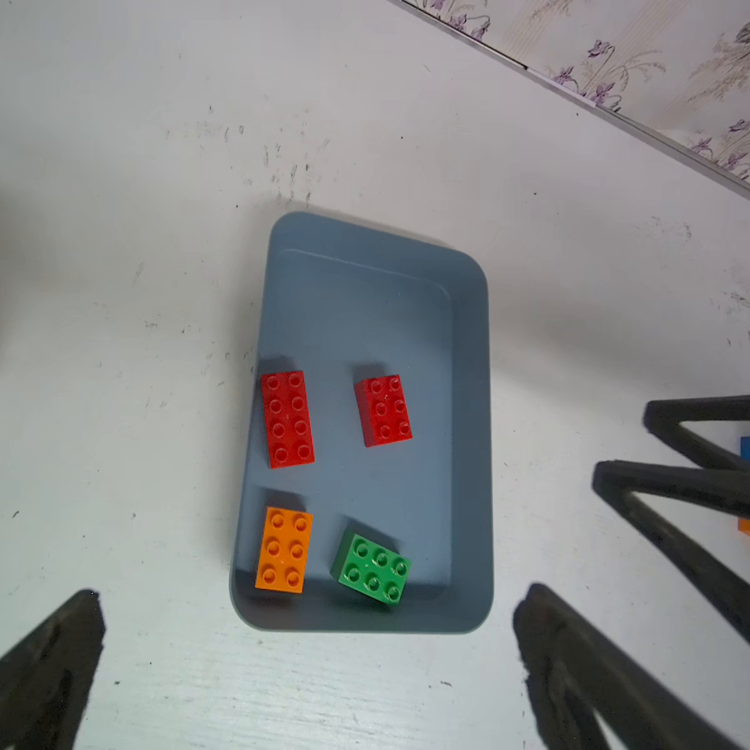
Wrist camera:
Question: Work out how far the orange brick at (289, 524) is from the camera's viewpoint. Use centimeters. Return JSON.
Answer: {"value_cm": 28.5}

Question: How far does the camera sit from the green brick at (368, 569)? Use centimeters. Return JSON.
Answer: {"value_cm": 29.4}

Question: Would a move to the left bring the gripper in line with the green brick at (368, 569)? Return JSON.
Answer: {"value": false}

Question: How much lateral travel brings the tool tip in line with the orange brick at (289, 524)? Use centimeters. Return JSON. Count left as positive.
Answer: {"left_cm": 1.6}

